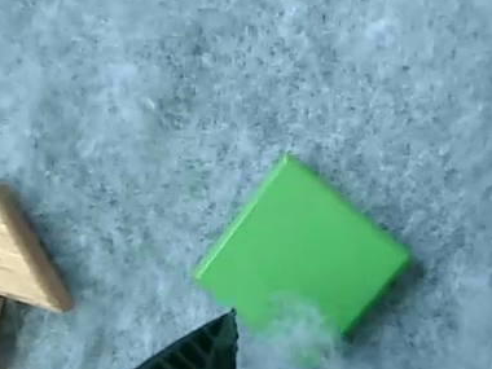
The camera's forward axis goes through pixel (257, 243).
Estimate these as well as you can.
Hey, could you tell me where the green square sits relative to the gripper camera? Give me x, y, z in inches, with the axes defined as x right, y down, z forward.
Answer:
(0.4, 0.0, 5.1)
